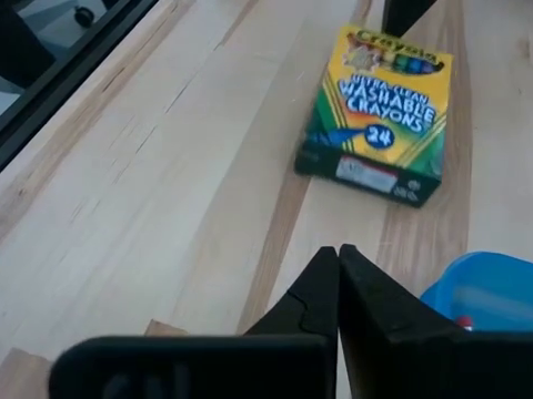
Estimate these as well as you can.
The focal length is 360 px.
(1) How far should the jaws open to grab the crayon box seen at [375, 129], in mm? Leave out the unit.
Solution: 69
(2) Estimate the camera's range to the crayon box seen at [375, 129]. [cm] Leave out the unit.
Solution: 18
